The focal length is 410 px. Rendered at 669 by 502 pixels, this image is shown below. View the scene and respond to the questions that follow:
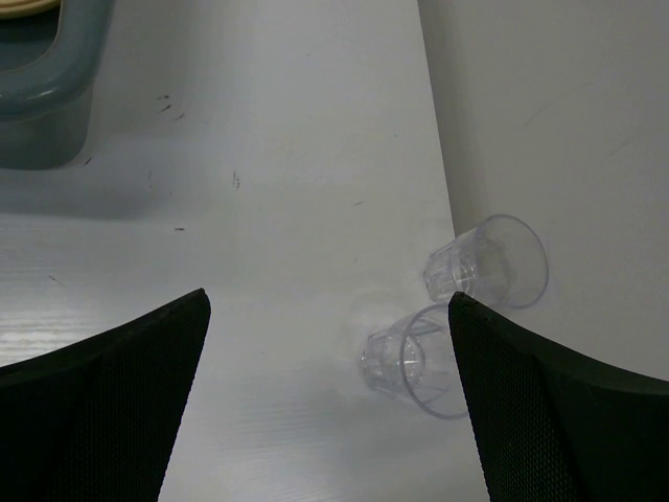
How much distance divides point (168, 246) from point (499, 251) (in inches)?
11.93

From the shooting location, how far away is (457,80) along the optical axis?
1.586ft

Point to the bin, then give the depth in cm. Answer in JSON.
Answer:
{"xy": [47, 99], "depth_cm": 19.4}

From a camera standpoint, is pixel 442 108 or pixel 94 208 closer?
pixel 94 208

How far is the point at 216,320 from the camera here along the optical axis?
1.092ft

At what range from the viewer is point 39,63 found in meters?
0.195

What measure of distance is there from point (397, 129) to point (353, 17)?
0.481 ft

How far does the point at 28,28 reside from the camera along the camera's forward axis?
0.331 meters

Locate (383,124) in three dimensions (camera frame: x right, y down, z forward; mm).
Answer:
(43, -134, 447)

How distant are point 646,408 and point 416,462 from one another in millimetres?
358

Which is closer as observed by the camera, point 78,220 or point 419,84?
point 78,220

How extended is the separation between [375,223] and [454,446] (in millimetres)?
224

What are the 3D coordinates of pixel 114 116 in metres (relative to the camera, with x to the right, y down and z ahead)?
(-0.194, -0.111, 0.345)

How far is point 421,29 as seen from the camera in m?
0.511

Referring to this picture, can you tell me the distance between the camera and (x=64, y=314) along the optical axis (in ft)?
0.968

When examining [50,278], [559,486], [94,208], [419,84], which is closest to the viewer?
[559,486]

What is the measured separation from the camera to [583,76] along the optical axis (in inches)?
13.17

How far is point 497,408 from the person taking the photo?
4.00 inches
